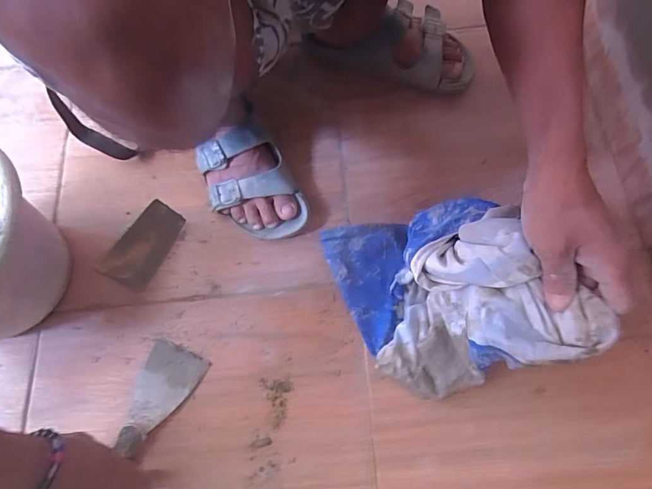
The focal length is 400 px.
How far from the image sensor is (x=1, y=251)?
38.9 centimetres

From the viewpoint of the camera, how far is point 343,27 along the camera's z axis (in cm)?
56.8

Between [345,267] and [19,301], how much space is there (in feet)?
1.172

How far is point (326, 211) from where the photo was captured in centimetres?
54.3

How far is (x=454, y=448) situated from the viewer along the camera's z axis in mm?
437

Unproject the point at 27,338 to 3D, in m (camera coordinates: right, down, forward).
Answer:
(-0.363, 0.115, 0.518)

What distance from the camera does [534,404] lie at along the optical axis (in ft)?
1.426

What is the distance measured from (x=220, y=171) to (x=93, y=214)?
0.618 ft

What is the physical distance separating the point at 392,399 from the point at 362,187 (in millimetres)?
279

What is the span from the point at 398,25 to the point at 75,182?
500mm

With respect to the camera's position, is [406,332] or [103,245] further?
[103,245]

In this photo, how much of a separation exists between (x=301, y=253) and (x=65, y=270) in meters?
0.287

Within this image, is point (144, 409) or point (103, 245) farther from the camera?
point (103, 245)

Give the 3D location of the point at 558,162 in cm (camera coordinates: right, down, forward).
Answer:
(17.1, -6.0, 27.8)

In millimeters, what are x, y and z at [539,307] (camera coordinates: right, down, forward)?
(172, 51, 307)

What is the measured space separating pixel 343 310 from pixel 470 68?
1.347ft

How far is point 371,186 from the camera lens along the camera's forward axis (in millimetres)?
554

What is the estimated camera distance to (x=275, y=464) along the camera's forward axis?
447mm

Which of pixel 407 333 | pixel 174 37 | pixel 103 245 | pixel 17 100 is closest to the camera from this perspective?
pixel 174 37

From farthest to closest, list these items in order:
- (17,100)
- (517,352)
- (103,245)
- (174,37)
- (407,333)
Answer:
(17,100) > (103,245) > (407,333) > (517,352) > (174,37)

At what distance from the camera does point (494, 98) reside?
0.591 meters

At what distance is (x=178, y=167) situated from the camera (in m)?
0.579

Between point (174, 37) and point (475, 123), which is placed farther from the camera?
point (475, 123)
